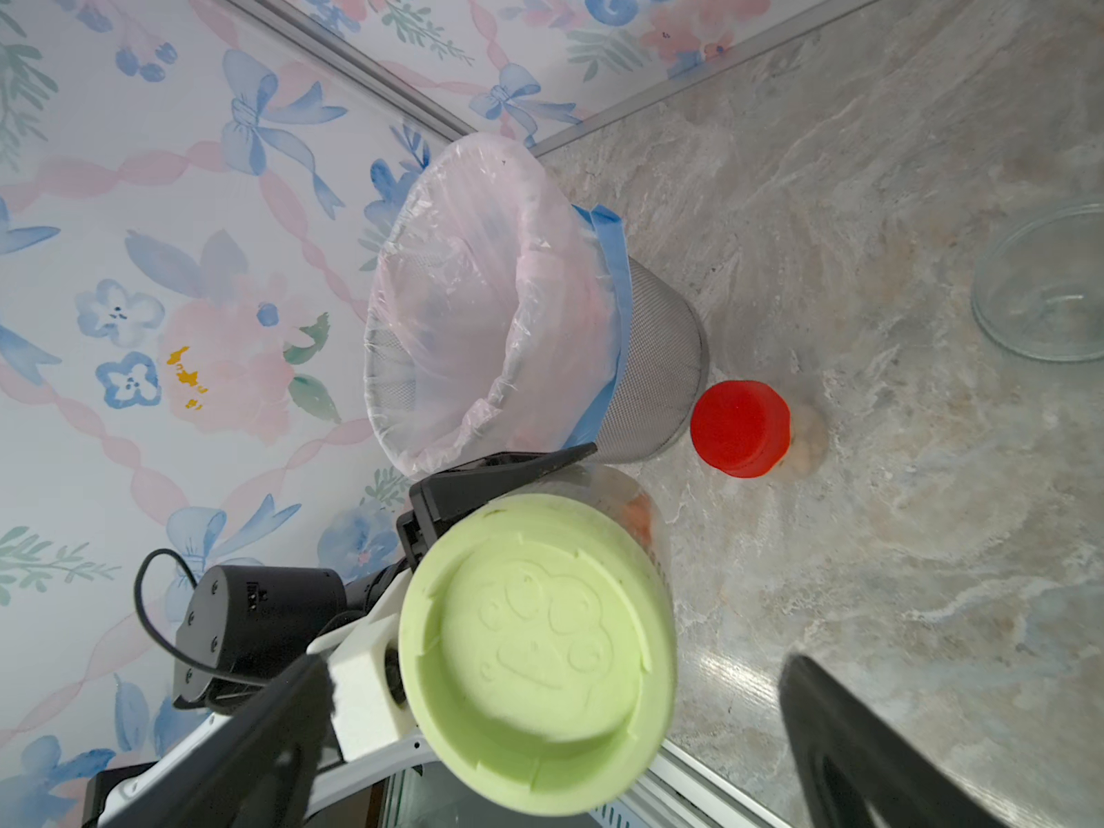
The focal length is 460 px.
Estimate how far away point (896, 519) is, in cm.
37.9
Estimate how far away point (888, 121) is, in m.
0.42
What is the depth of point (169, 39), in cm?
56.5
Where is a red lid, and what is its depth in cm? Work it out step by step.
Location: (740, 415)
Edge pixels: (691, 429), (790, 429)
Size in pixels = 790 − 691 = 99 px
Real size ≈ 7.2 cm
Depth = focal length × real size / size in pixels = 460 × 7.2 / 99 = 33.5 cm
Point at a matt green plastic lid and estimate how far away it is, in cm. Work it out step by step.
Location: (537, 648)
Edge pixels: (399, 654), (675, 654)
Size in pixels = 675 − 399 = 276 px
Real size ≈ 7.9 cm
Depth = focal length × real size / size in pixels = 460 × 7.9 / 276 = 13.2 cm
